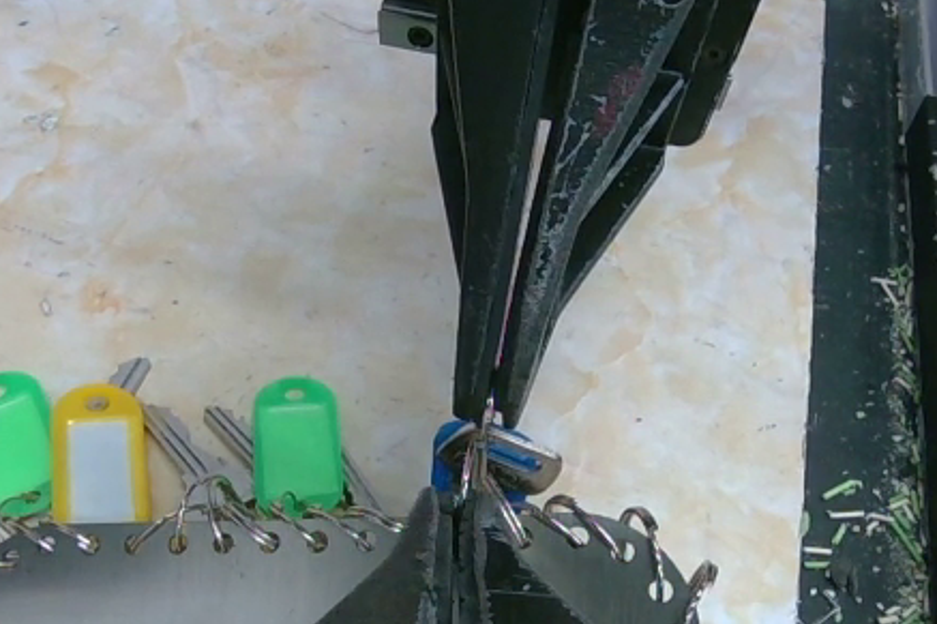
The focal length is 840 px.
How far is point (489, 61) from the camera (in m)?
0.133
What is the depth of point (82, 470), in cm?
20.4
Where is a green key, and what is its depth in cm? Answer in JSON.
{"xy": [299, 453], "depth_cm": 20.8}
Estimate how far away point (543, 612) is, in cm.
9.2
